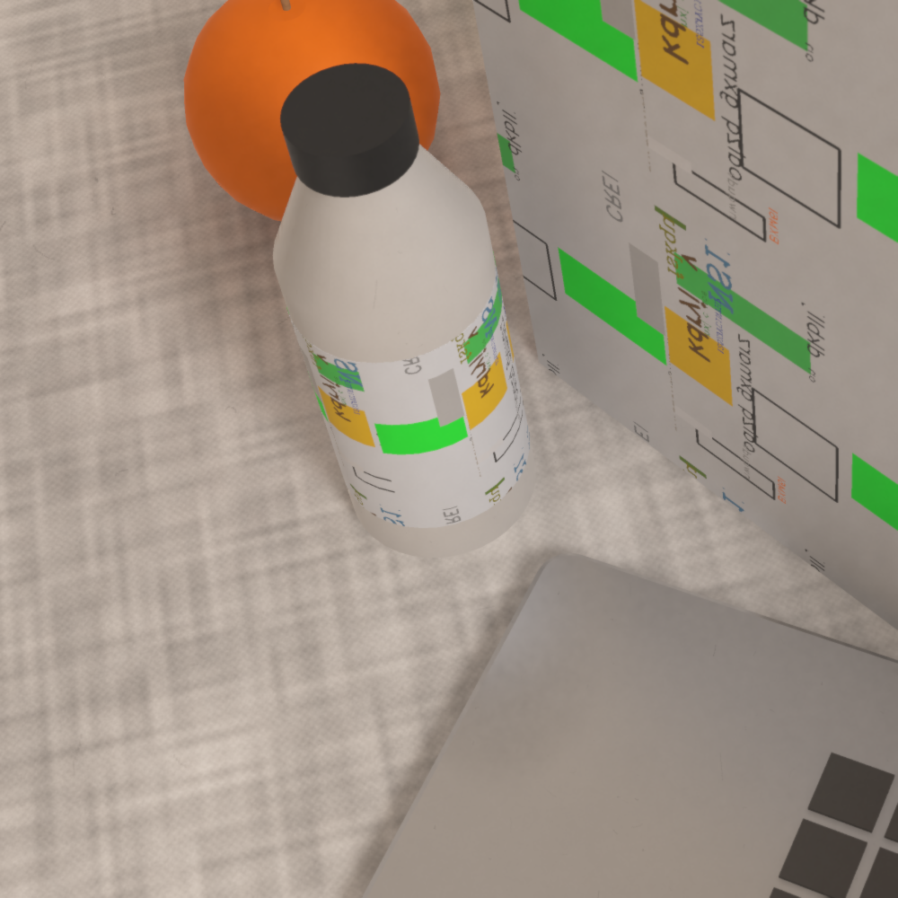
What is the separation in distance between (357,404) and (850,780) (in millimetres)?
151

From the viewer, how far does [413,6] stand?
0.688 m

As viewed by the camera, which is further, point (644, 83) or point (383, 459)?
point (383, 459)

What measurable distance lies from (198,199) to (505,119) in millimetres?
175

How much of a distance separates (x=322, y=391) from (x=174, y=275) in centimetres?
14.0

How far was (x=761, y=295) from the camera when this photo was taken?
45.8 cm

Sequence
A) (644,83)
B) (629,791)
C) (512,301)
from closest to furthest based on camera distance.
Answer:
(644,83)
(629,791)
(512,301)

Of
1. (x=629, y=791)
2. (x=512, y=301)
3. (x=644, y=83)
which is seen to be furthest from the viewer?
(x=512, y=301)

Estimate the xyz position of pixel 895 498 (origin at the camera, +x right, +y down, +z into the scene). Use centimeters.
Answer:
(10.6, 1.2, 47.1)

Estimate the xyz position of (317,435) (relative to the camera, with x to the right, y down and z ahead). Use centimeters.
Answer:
(-3.8, -0.4, 58.3)

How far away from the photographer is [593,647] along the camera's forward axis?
0.513 m

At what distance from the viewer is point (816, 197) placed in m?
0.414

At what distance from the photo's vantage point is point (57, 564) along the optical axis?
57.0cm

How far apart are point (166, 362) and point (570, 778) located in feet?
0.646

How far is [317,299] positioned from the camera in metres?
0.473

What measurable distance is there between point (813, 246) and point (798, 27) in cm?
6.1

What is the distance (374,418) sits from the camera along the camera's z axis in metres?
0.502

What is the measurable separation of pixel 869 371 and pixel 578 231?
0.322 feet

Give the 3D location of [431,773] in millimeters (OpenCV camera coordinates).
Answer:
(-4, 81, 500)

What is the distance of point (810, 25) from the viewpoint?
0.378 metres

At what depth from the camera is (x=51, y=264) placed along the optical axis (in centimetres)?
64.1
